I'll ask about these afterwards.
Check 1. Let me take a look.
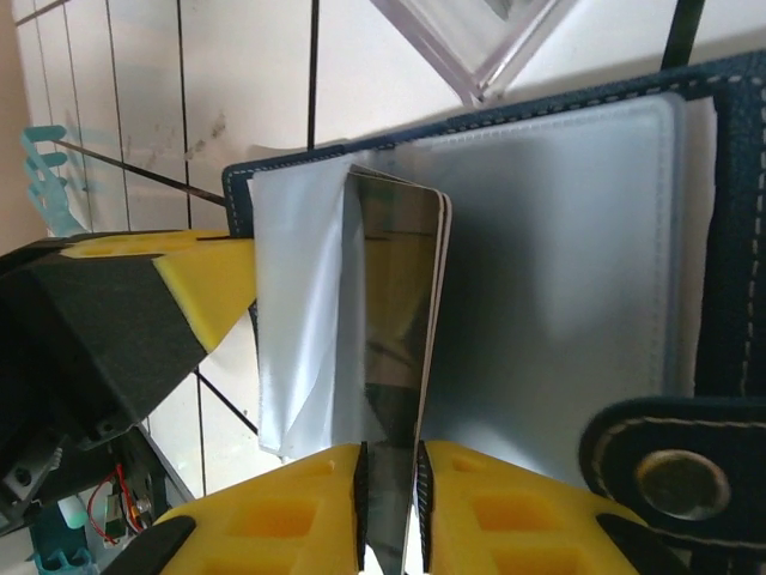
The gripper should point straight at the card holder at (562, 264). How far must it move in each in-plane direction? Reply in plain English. To point right at the card holder at (562, 264), I need to shift 1.3 inches right and 1.4 inches up.
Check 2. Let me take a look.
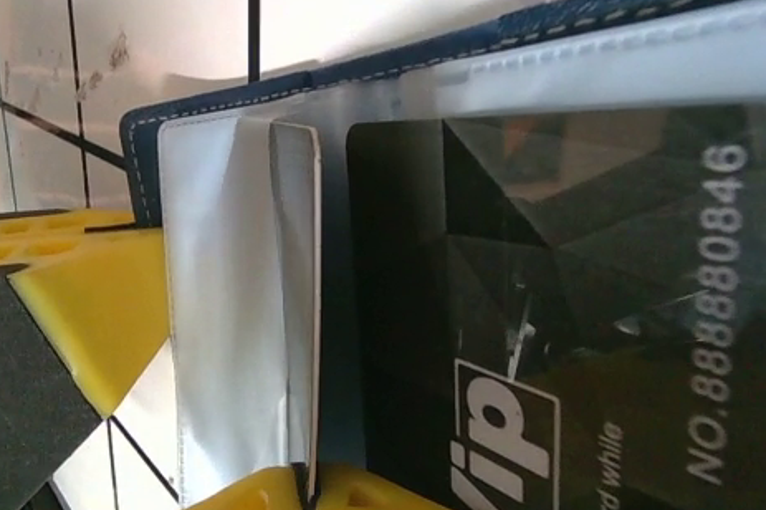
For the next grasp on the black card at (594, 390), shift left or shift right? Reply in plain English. In the photo, the black card at (594, 390) is found to the right of the gripper.
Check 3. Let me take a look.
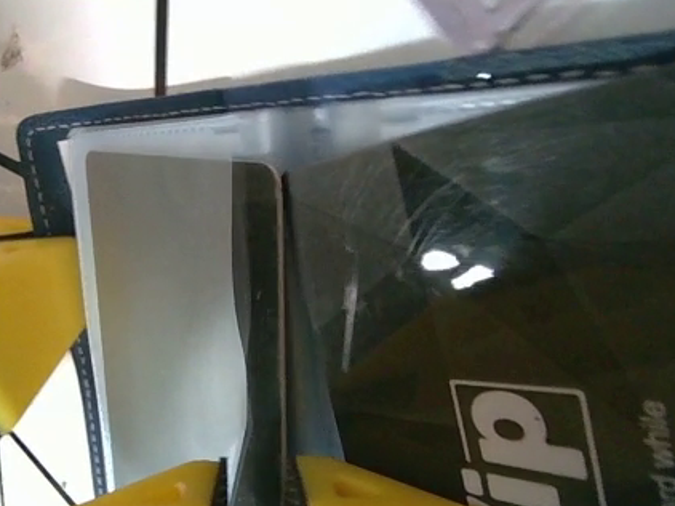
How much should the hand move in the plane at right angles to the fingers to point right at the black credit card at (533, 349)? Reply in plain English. Centering the claw on the black credit card at (533, 349) means moving it 1.1 inches right and 1.4 inches up.
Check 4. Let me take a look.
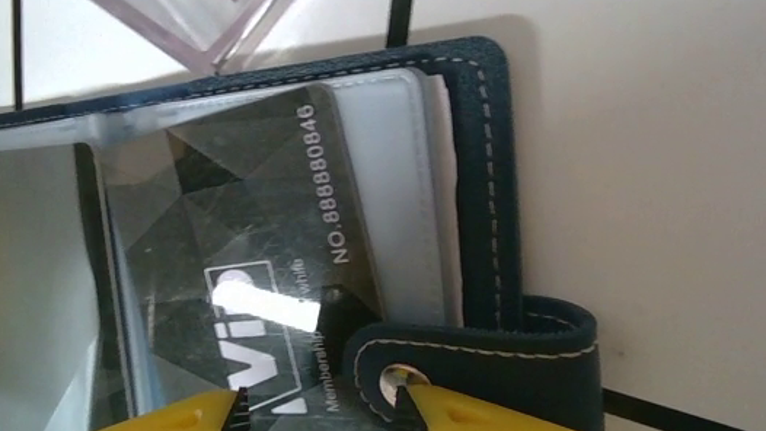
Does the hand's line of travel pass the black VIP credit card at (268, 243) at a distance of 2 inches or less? yes
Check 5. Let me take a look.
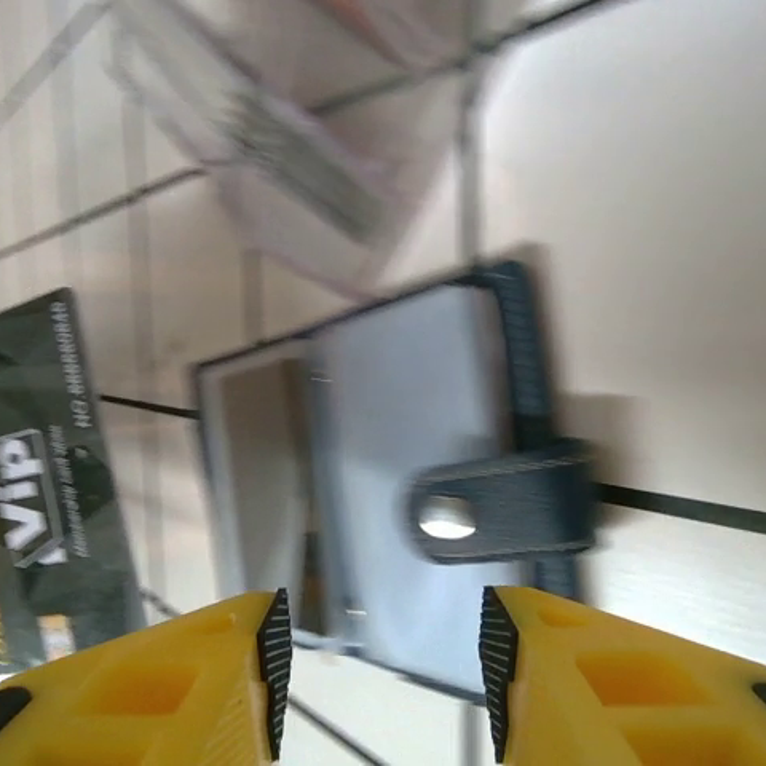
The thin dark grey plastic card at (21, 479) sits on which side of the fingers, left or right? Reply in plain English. To bring the tool in line with the thin dark grey plastic card at (21, 479), nudge it left.
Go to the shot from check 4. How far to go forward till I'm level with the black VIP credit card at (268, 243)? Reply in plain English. The approach depth from the fingertips to the black VIP credit card at (268, 243) is about 0.9 inches.
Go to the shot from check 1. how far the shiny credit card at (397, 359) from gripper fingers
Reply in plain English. From the end effector fingertips to the shiny credit card at (397, 359) it is 0.9 inches.
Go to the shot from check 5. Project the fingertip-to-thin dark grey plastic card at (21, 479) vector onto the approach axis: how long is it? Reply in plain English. The gripper's remaining advance to be level with the thin dark grey plastic card at (21, 479) is 2.0 inches.
